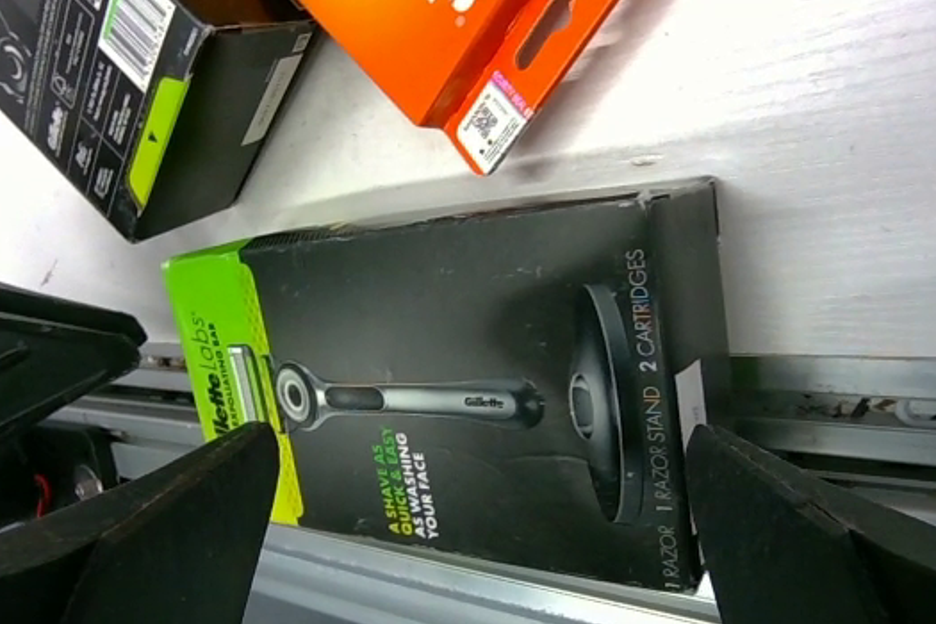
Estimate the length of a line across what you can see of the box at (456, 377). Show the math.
Real size ≈ 9.5 cm
Opposite edges: (437, 221), (478, 557)
Apparent size = √((478 − 437)² + (557 − 221)²) = 338 px
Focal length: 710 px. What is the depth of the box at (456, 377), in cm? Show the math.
Distance from the camera = focal length × real size ÷ apparent size = 710 × 9.5 ÷ 338 = 20.0 cm
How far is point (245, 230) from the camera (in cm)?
29.9
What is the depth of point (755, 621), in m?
0.111
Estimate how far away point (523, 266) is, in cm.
16.7
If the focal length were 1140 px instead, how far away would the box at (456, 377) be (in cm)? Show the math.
Distance from the camera = focal length × real size ÷ apparent size = 1140 × 9.5 ÷ 338 = 32.0 cm
